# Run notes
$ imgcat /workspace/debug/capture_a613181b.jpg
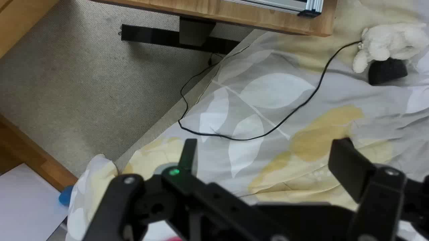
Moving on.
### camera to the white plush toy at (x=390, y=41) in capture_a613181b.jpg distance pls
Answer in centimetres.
62.6cm

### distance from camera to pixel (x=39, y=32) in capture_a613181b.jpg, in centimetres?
116.8cm

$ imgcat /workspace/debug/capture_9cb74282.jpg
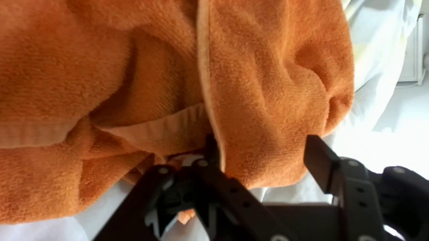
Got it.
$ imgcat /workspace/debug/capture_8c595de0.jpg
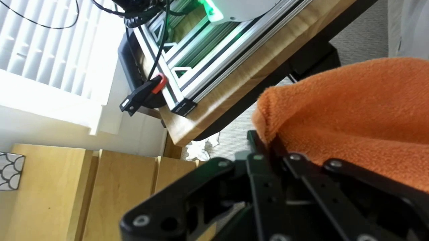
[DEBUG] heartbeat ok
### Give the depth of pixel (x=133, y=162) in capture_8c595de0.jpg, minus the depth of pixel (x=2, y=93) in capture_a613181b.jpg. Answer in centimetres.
-43.3cm

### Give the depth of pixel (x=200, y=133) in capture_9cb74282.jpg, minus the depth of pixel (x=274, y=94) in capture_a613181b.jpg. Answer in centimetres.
-48.9cm

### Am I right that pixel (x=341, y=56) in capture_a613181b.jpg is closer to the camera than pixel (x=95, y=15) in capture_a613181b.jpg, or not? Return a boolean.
true

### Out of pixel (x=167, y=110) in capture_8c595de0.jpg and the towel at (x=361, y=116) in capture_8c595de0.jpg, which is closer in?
the towel at (x=361, y=116) in capture_8c595de0.jpg

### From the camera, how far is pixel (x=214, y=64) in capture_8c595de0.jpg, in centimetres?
41.7cm

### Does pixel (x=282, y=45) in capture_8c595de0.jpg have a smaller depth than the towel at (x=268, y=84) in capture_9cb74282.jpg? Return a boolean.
false

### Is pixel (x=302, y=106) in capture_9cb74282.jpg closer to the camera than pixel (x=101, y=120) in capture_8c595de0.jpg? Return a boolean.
true

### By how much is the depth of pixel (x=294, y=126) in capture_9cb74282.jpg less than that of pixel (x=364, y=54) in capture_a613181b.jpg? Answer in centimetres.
47.7cm

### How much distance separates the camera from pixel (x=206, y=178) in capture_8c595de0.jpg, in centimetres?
10.8cm

